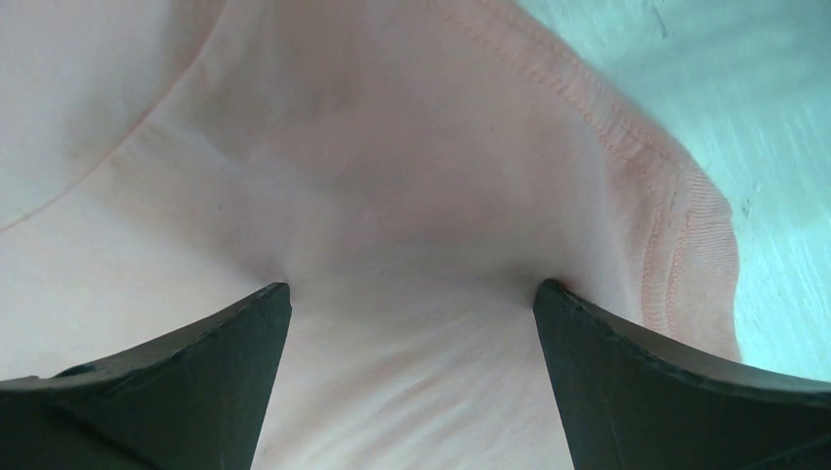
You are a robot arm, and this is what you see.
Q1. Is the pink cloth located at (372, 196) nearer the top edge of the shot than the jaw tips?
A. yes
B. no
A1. A

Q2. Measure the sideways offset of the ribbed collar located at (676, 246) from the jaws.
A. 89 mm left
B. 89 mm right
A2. B

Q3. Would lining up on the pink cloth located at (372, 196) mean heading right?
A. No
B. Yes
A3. A

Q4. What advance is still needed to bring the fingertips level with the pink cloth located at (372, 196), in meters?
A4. 0.015 m

